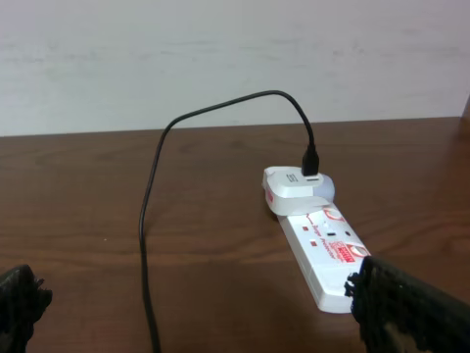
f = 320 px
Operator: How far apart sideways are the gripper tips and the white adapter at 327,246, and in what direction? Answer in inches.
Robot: 5.1 in right
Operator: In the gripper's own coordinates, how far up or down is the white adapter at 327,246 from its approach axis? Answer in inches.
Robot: 4.6 in down
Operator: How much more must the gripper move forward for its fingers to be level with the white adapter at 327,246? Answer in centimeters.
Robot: 17.5 cm
